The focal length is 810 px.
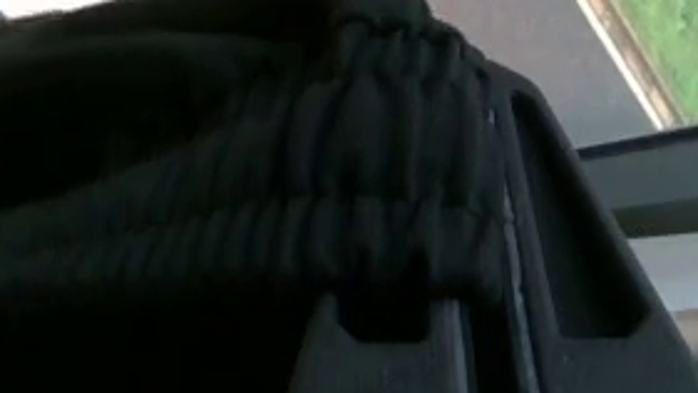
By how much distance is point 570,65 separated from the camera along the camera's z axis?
4.344 feet

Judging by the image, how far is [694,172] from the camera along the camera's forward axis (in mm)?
1151

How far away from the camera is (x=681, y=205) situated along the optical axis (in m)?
1.134

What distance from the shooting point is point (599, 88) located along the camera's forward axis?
1320mm

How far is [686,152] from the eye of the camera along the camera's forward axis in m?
1.180

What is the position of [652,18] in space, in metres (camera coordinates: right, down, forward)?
(0.451, -0.264, 1.158)

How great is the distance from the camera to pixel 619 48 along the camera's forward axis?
4.062 ft

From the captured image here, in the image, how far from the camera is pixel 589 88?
133.4 centimetres

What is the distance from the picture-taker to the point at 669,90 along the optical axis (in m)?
1.240

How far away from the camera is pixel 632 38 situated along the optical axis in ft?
3.954
